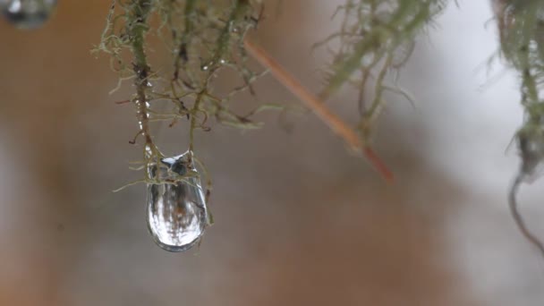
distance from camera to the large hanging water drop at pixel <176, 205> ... 2.4 in
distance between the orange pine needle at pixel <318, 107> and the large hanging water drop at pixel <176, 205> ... 0.7 in
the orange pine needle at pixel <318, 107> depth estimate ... 1.9 in
